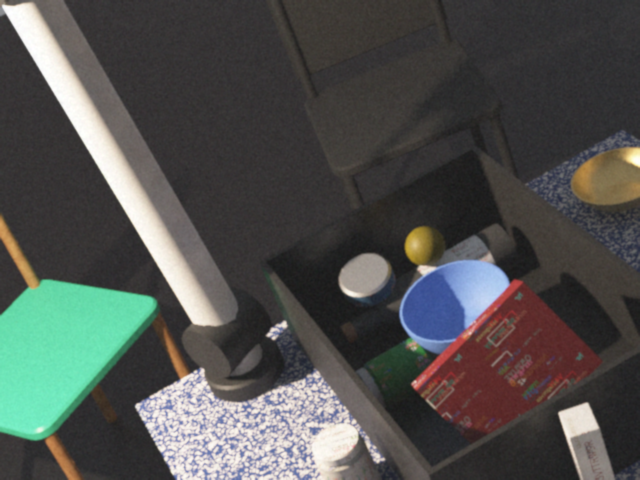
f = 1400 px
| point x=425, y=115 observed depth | 3.41 m |
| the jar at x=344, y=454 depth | 1.91 m |
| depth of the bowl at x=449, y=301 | 2.13 m |
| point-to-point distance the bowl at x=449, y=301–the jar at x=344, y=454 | 0.34 m |
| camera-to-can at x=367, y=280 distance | 2.18 m |
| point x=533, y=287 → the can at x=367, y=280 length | 0.26 m |
